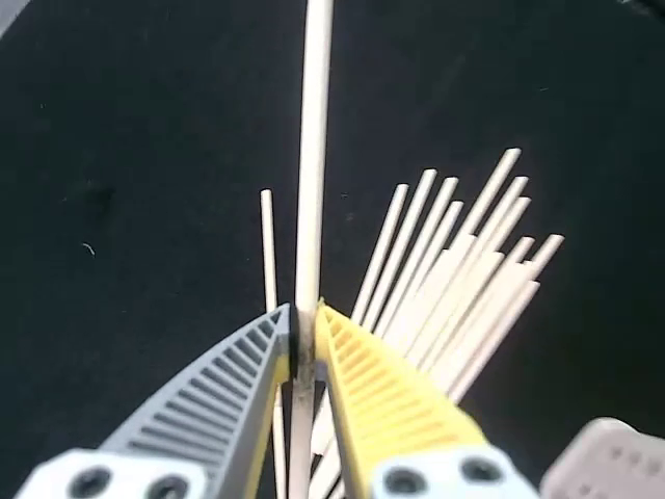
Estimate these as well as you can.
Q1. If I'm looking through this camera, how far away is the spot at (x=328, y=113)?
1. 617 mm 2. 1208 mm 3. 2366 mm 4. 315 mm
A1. 4

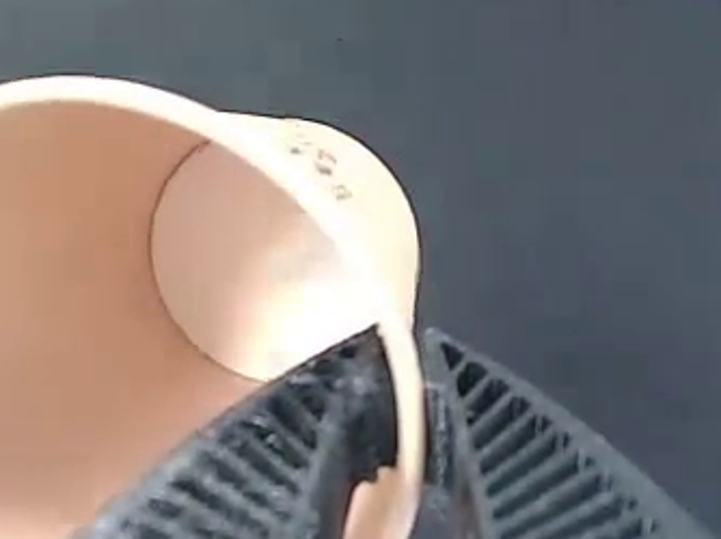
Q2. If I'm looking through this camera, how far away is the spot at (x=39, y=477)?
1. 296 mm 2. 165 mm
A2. 2

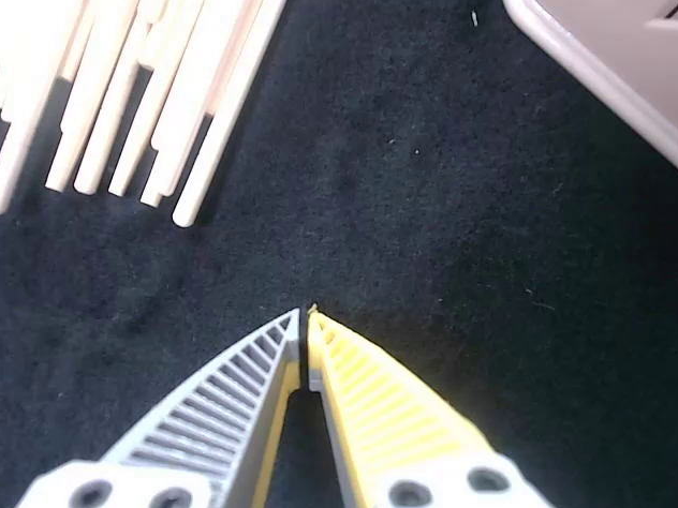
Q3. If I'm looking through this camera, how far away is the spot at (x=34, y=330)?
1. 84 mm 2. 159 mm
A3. 2

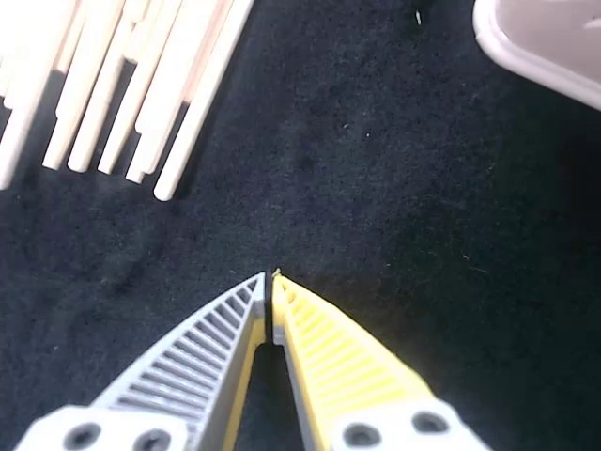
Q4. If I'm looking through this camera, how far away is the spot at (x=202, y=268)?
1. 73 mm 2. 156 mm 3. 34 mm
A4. 2

